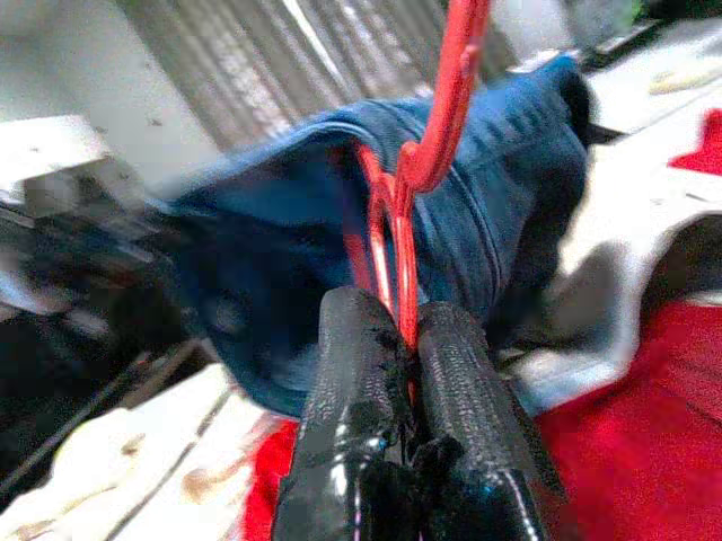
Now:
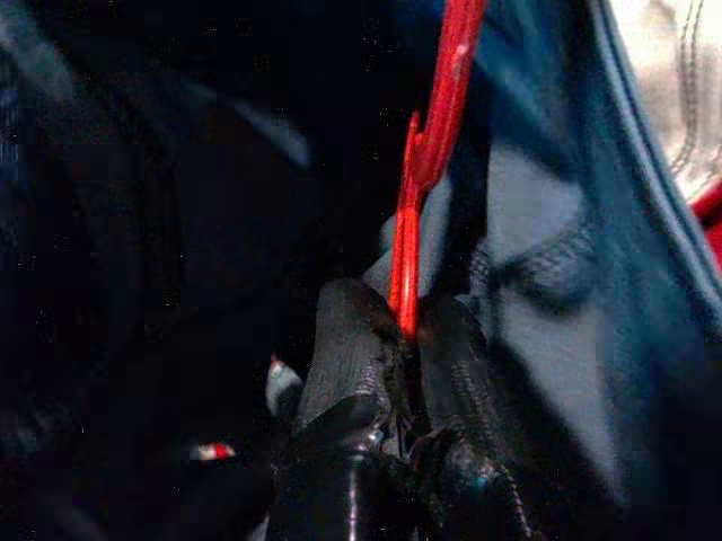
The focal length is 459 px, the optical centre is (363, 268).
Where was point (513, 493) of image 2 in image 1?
on the gripper
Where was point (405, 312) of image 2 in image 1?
on the gripper
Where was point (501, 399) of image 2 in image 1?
on the gripper
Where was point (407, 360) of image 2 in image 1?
on the gripper
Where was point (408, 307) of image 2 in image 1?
on the gripper
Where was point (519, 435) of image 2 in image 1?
on the gripper
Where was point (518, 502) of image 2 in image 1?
on the gripper
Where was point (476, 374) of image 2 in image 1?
on the gripper
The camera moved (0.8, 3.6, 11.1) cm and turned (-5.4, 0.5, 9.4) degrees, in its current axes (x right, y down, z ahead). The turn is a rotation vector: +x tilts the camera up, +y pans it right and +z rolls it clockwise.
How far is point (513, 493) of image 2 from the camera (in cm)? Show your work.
Match in image 1: it moves with the camera, so can't triangulate
Depth by eye ≈ 5.3 cm
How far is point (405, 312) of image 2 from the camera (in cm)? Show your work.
Match in image 1: it moves with the camera, so can't triangulate
Depth by eye ≈ 8.6 cm
